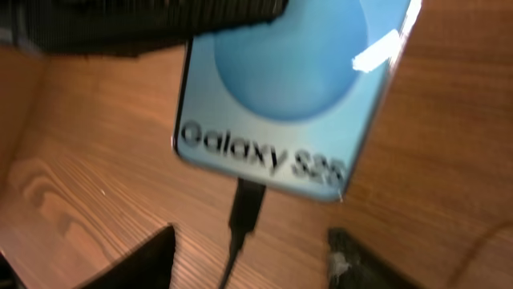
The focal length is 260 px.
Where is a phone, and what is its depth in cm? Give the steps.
Pixel: (285, 79)
Edges: (186, 48), (378, 103)
Apparent span = sqrt((378 - 186)^2 + (103 - 48)^2) = 200 px
Physical span: about 7.1 cm
Depth = focal length * physical span / apparent span = 260 * 7.1 / 200 = 9.2 cm
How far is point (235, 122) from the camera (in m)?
0.098
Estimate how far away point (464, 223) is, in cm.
22.5
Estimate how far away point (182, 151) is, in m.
0.104
